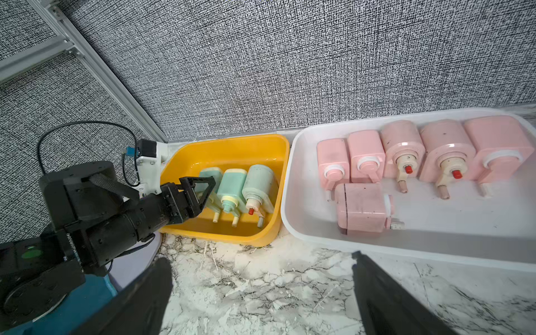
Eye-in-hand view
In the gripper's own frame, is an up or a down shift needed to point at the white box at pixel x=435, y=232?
down
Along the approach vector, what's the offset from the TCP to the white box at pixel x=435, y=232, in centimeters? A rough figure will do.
15
